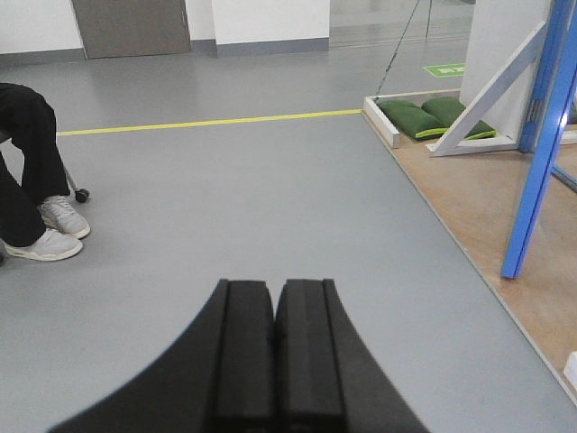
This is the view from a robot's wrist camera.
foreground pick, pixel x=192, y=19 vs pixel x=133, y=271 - Pixel x=133, y=271.
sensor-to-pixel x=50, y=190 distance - 165 centimetres.
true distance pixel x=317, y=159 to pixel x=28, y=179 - 121 centimetres.
